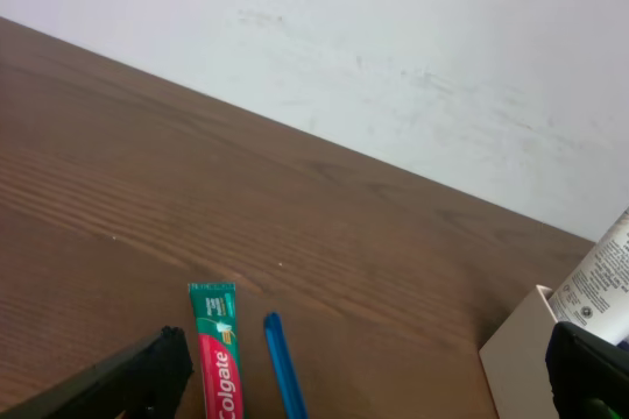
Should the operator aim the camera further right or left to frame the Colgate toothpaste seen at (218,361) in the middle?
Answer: left
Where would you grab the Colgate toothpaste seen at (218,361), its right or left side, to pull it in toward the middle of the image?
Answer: right
